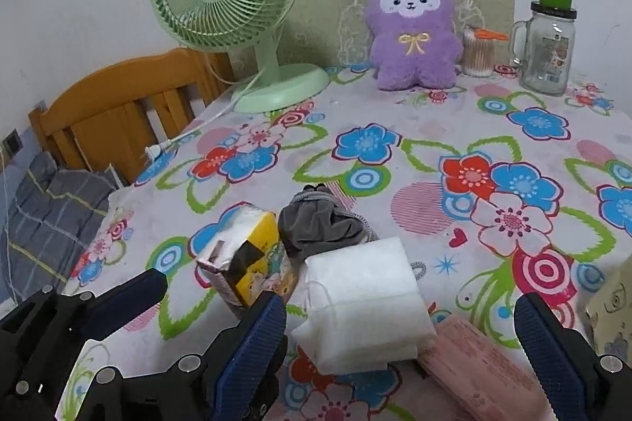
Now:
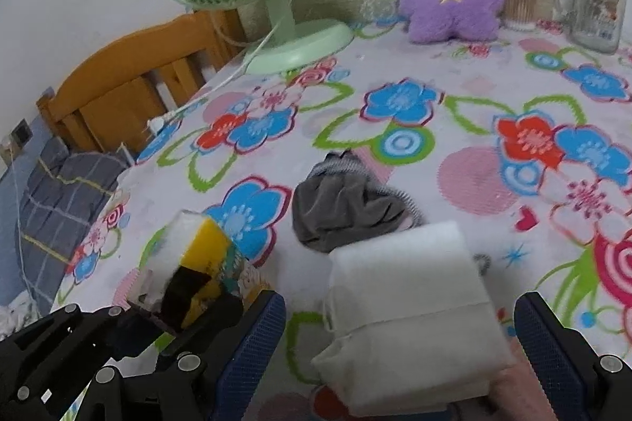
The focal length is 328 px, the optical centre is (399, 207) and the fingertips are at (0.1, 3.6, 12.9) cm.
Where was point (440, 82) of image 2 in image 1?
[400, 128]
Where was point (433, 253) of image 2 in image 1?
[382, 261]
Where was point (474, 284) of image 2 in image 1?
[411, 283]
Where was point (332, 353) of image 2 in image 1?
[306, 329]
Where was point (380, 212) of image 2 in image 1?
[343, 230]
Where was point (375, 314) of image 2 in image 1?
[338, 302]
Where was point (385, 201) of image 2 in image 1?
[347, 222]
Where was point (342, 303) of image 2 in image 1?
[314, 293]
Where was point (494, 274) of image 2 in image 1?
[428, 278]
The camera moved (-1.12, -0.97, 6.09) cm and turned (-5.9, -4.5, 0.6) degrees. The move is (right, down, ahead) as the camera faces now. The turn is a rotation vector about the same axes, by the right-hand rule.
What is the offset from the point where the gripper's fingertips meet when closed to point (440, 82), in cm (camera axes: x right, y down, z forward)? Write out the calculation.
Same point in image 1: (400, 128)
Lens distortion: too large to triangulate
Depth by eye ≈ 31.0 cm
Right of the camera ≈ 4.1 cm
Down from the camera ≈ -12.5 cm
Offset = (right, down, depth) - fingertips = (4.1, -12.5, 31.0) - (0.1, 3.6, 12.9) = (4.0, -16.1, 18.1) cm
Between the fingers? no
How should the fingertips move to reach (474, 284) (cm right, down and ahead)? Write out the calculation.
Same point in image 1: (411, 283)
Lens distortion: too large to triangulate
Depth by eye ≈ 13.9 cm
Right of the camera ≈ 3.3 cm
Down from the camera ≈ 3.4 cm
Offset = (right, down, depth) - fingertips = (3.3, 3.4, 13.9) - (0.1, 3.6, 12.9) = (3.2, -0.2, 1.0) cm
Between the fingers? maybe
